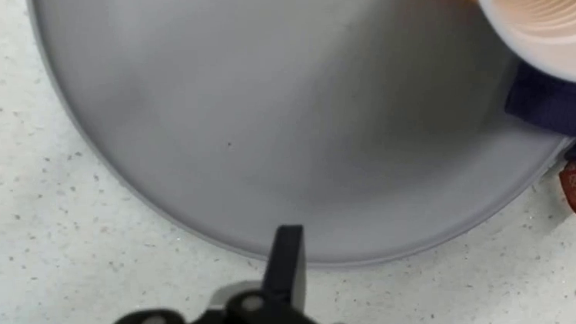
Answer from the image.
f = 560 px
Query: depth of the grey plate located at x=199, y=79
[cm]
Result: 27.9 cm
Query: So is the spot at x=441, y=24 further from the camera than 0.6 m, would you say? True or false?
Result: false
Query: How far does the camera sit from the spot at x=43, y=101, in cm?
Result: 28.7 cm
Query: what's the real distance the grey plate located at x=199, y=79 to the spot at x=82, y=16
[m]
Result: 0.056 m
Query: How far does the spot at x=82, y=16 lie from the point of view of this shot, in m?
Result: 0.264 m
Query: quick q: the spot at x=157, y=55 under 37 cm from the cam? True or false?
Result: true
